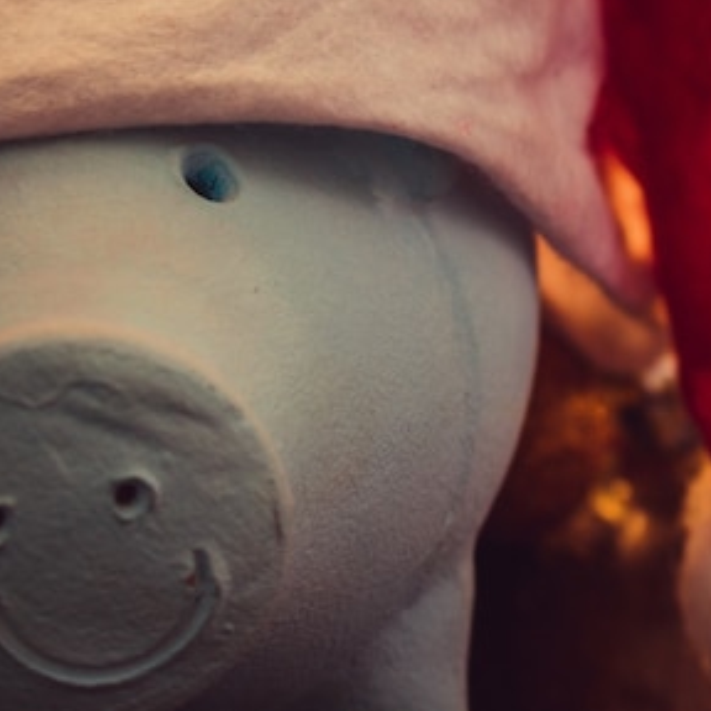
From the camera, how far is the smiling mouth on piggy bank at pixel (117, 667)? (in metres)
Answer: Depth: 0.267 m.
